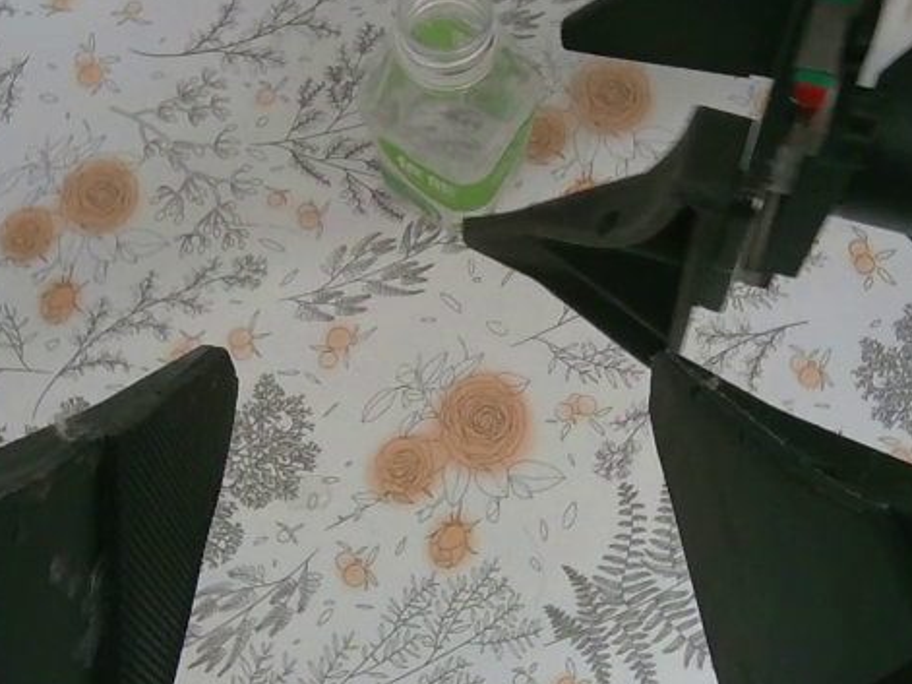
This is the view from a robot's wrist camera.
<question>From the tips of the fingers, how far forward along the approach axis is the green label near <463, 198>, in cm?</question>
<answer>roughly 12.8 cm</answer>
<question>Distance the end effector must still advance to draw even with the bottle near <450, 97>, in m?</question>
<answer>roughly 0.120 m</answer>
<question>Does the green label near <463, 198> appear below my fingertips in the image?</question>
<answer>no</answer>
